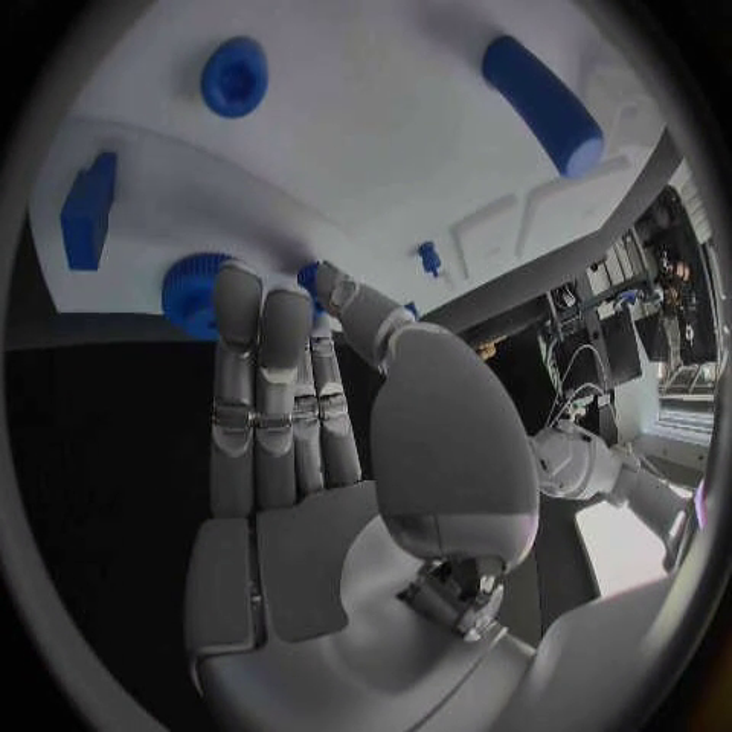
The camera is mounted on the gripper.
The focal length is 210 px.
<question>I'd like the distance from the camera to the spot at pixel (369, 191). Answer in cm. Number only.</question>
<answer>8.1</answer>
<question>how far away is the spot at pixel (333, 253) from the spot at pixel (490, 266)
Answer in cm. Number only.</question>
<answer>17.4</answer>
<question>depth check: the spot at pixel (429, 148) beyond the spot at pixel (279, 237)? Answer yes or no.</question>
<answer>no</answer>
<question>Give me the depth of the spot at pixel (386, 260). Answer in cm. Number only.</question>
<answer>14.7</answer>
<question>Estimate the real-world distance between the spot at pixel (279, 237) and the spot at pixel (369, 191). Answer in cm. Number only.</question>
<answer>5.0</answer>
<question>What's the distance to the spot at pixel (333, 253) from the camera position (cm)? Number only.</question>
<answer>12.4</answer>
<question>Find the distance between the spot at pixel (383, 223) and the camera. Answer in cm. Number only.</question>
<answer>10.9</answer>
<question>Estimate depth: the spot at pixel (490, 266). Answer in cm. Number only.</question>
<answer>18.8</answer>
